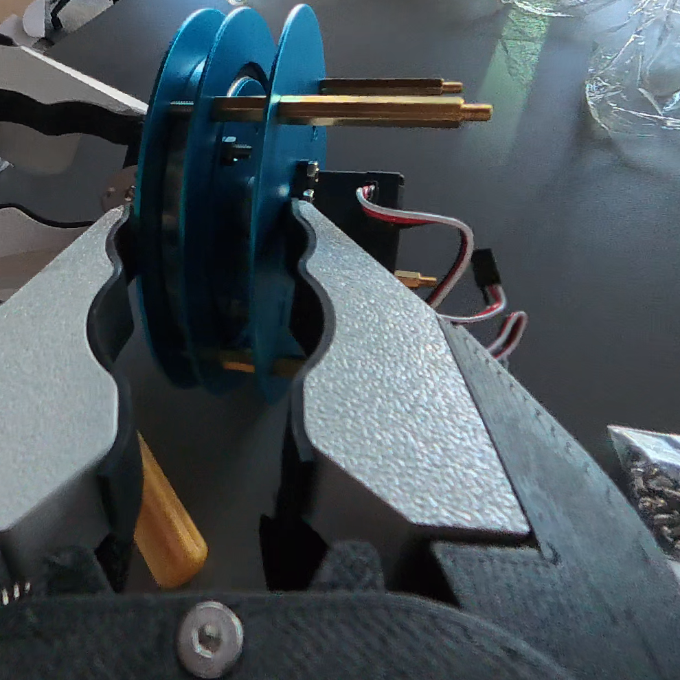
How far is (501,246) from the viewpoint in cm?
24.1

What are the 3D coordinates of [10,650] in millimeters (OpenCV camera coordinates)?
(-30, 28, 49)

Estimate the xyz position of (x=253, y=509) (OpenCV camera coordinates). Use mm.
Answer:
(-31, 53, 186)

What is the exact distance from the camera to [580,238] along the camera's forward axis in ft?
0.795

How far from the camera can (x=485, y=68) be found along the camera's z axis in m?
0.303

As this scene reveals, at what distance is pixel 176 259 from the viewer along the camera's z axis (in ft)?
0.388

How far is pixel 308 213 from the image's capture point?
0.401 ft

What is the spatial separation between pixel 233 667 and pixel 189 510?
14.1cm

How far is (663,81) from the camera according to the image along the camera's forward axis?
286 mm

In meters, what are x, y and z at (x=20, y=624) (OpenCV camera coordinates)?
(-0.030, 0.026, 0.050)

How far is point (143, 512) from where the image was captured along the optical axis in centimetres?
16.9

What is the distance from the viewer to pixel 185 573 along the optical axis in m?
0.165

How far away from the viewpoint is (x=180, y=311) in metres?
0.123
